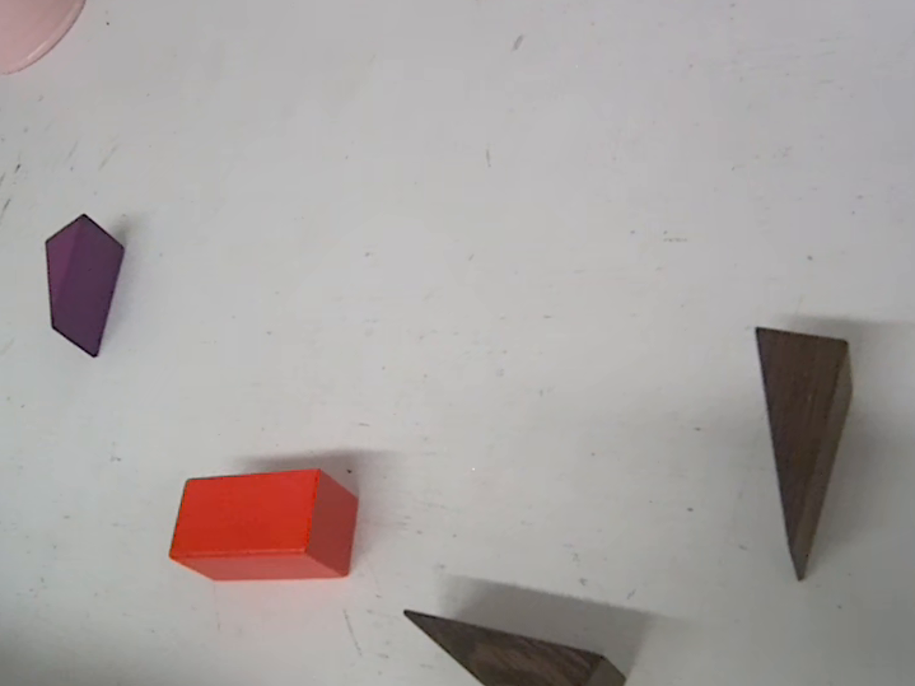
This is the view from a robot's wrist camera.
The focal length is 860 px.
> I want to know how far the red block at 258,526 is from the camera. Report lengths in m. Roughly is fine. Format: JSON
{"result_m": 0.30}
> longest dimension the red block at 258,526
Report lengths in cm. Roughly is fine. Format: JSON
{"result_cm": 7}
